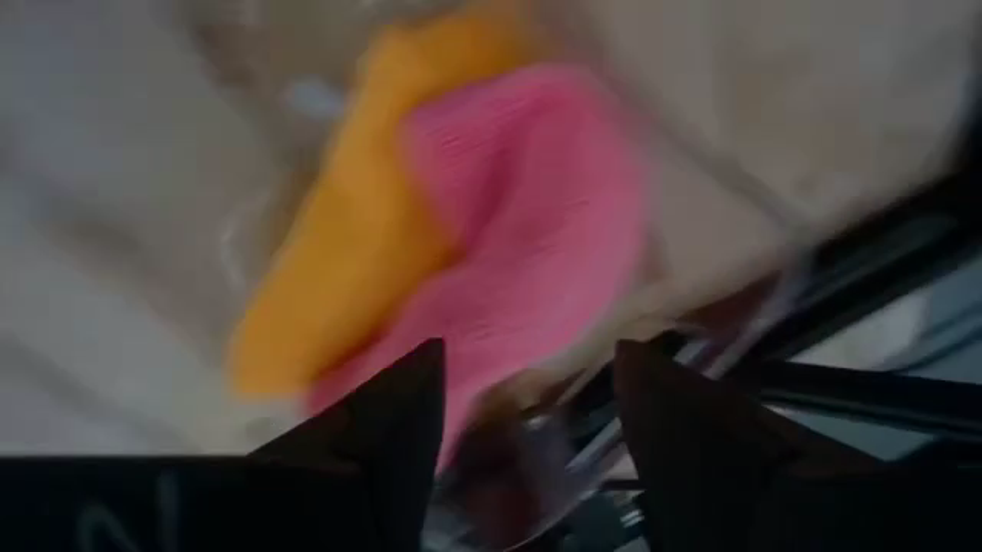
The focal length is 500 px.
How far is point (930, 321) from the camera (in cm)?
38.7
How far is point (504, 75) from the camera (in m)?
0.164
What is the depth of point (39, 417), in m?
0.213
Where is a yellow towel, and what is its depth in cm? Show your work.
Location: (365, 244)
Opposite edges: (319, 176), (448, 236)
Size in pixels = sqrt((448 - 319)^2 + (236 - 176)^2) = 142 px
Real size: about 4.9 cm
Depth = focal length * real size / size in pixels = 500 * 4.9 / 142 = 17.3 cm
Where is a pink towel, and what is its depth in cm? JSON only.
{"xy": [523, 160], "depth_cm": 17.3}
